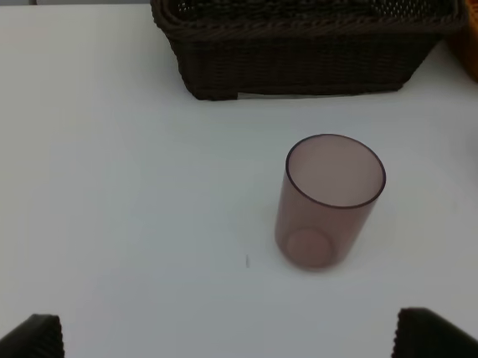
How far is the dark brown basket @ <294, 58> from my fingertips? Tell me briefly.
Distance is 16.1 inches.
